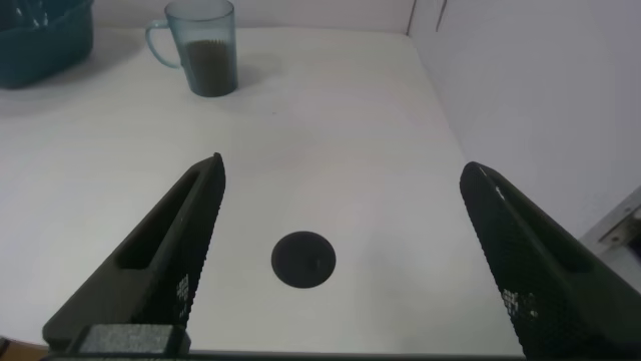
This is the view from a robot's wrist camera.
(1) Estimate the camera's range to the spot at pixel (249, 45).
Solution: around 0.577 m
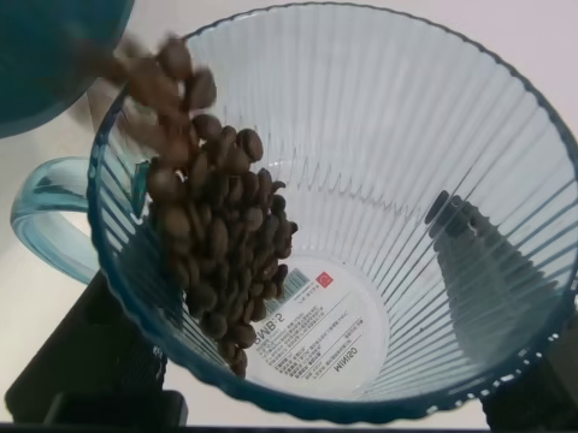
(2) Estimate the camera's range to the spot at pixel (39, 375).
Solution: around 0.067 m
